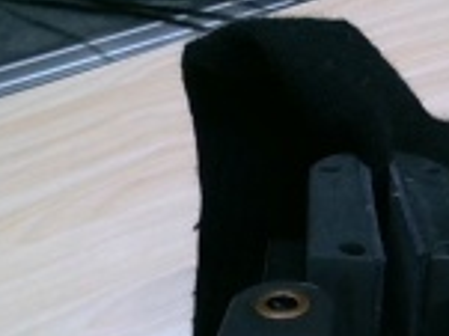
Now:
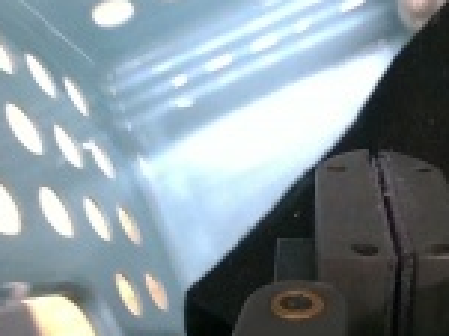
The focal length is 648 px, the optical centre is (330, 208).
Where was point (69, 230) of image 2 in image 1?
out of view
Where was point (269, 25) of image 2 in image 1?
hidden
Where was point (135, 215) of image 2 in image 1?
out of view
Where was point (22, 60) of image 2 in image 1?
hidden
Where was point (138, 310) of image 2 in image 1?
out of view
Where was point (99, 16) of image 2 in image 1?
hidden
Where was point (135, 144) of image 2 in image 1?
out of view
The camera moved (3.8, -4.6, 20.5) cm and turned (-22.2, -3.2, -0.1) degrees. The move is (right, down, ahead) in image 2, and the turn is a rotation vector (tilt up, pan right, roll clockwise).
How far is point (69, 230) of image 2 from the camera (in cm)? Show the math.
In image 1: out of view, so can't triangulate
Depth by eye ≈ 10.7 cm
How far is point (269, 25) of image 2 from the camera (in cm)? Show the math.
In image 1: hidden, so can't triangulate
Depth by eye ≈ 15.9 cm
